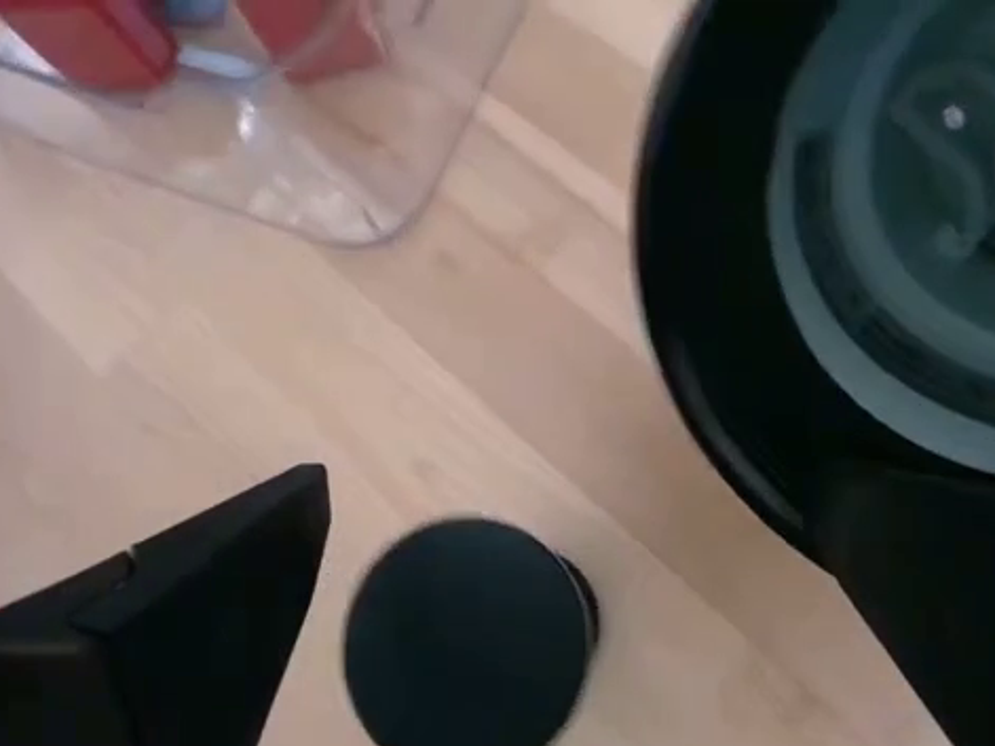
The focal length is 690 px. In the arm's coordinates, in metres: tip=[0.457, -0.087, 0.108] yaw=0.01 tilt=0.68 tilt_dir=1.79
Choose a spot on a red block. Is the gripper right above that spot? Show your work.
Red block: pixel (104, 41)
Going straight down, the gripper lands at: (609, 548)
Offset right in the image ≈ -0.193 m
Offset up in the image ≈ 0.197 m
Image right, in the arm's axes = (cos(yaw), sin(yaw)) = (cos(0.01), sin(0.01)) = (1.000, 0.010)
Image up, in the arm's axes = (-sin(yaw), cos(yaw)) = (-0.010, 1.000)
Move = offset right × image right + offset up × image up = -0.193 × (1.000, 0.010) + 0.197 × (-0.010, 1.000) = (-0.195, 0.195) m
Target = tip + move = (0.457, -0.087) + (-0.195, 0.195) = (0.262, 0.108) m
Distance to move = √((-0.195)² + 0.195²) = 0.276 m
Lined up (within 0.02 m)? 0.276 ≥ 0.02, so no
